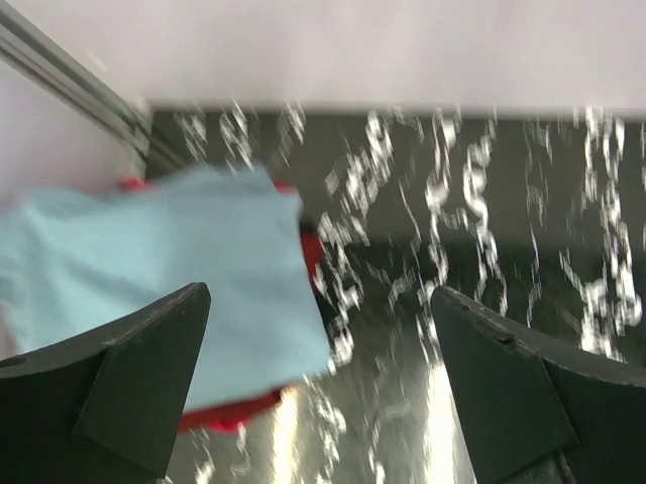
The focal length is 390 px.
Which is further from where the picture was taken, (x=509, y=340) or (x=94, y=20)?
(x=94, y=20)

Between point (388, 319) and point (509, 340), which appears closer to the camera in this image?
point (509, 340)

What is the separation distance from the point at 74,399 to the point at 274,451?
0.371m

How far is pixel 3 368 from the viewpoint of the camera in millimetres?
67

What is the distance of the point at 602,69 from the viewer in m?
0.347

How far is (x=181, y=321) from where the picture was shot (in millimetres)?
123

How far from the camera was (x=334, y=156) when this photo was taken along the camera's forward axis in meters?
0.436

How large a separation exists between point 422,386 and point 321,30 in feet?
1.120

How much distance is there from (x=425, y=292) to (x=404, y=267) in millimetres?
34

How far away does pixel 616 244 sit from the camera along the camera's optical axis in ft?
1.305

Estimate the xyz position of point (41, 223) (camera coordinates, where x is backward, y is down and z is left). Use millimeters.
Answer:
(-311, -18, 226)

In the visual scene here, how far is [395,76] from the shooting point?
1.242ft

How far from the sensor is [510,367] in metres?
0.090

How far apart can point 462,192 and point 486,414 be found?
1.142 feet

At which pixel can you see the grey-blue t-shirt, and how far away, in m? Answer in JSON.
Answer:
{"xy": [151, 262], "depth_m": 0.323}

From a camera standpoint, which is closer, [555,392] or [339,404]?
[555,392]

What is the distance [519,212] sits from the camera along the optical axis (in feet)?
1.347

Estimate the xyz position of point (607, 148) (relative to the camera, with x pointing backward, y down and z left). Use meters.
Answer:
(-0.413, -0.103, -0.300)
